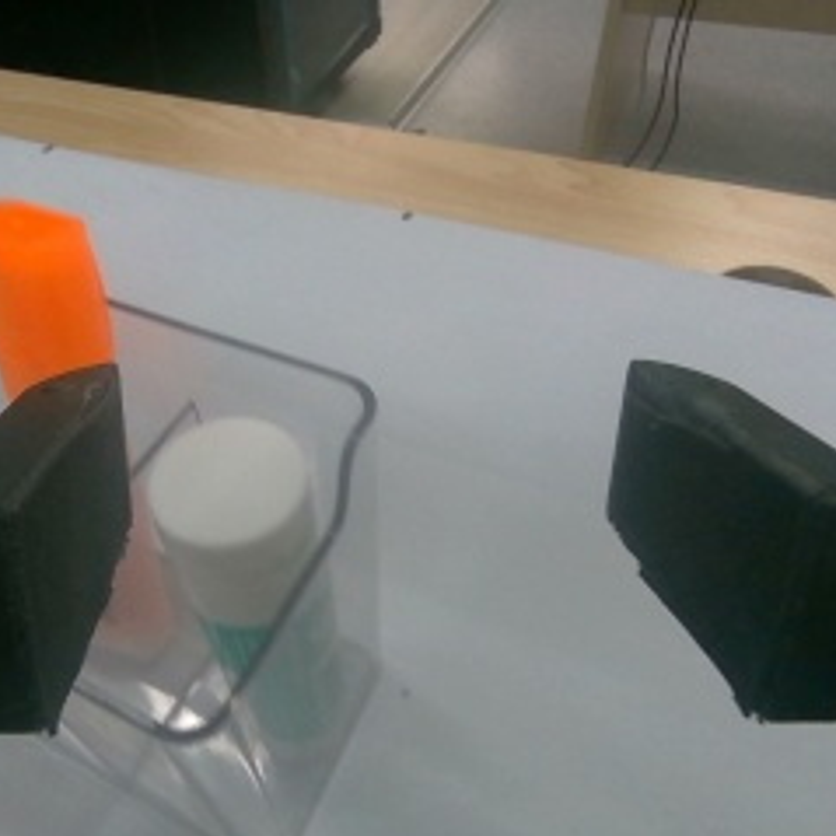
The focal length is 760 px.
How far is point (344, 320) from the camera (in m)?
0.292
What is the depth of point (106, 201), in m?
0.361
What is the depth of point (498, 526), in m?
0.225
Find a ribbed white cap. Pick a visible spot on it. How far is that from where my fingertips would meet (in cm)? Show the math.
Where the fingertips would meet: pixel (377, 463), depth ≈ 11.2 cm
Ribbed white cap: pixel (229, 480), depth ≈ 12.1 cm
Ahead = object depth - fingertip depth = 12.1 - 11.2 = 0.9 cm
Right of the fingertips ≈ -2.3 cm
Down from the fingertips ≈ 0.3 cm
Distance = sqrt(ahead^2 + right^2 + down^2) = sqrt(0.9^2 + (-2.3)^2 + 0.3^2) = 2.5 cm
